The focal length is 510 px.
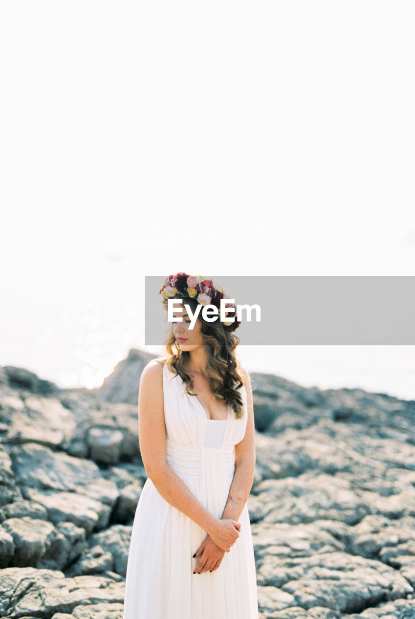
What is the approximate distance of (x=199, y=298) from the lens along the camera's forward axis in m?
3.06

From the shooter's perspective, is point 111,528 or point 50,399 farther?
point 50,399

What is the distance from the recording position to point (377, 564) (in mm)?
4564

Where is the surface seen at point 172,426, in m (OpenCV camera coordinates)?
(-0.20, 0.66, 2.88)

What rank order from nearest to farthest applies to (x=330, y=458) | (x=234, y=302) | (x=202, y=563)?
(x=202, y=563)
(x=234, y=302)
(x=330, y=458)

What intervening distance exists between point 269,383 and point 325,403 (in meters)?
1.08

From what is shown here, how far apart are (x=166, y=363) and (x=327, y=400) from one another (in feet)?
23.3

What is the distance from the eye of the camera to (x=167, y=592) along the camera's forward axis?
9.22ft

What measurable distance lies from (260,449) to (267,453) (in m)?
0.13

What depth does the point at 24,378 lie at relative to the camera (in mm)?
7710

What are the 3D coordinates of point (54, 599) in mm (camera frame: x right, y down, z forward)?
(-1042, 1981, 3504)

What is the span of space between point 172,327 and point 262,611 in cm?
239

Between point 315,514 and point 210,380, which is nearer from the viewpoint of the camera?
point 210,380

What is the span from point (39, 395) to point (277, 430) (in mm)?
3717

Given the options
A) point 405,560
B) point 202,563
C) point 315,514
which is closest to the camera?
point 202,563

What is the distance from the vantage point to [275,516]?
5.50 meters

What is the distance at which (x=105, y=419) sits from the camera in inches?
263

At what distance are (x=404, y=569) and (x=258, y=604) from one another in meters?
1.45

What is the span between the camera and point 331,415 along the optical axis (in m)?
8.85

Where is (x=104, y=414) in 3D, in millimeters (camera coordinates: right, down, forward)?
(-1385, 1418, 6892)

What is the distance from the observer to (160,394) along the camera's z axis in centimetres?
288

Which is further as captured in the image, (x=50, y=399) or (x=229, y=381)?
(x=50, y=399)

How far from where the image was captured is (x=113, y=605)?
365cm
